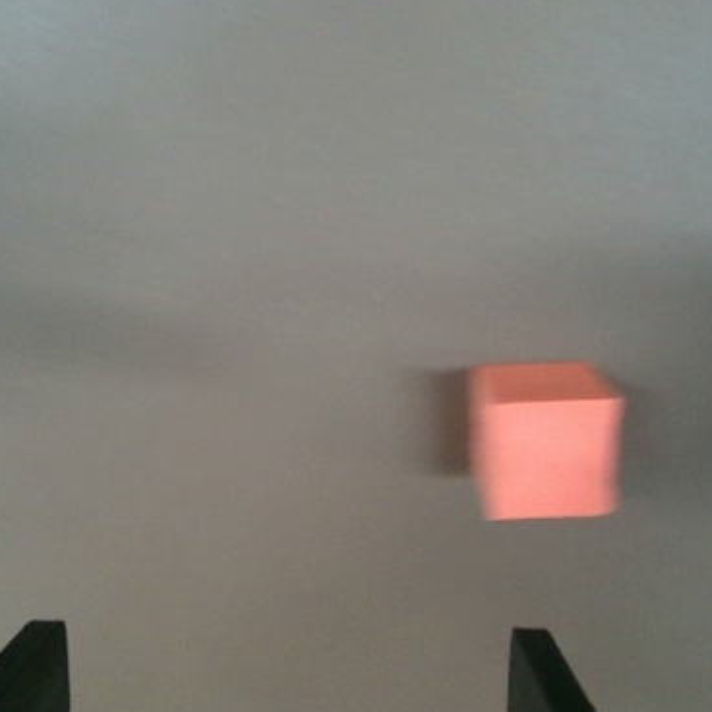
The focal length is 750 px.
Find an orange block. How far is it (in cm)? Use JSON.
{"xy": [544, 420], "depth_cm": 36.8}
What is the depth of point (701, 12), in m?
0.349
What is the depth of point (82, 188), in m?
0.390
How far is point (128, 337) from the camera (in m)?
0.414
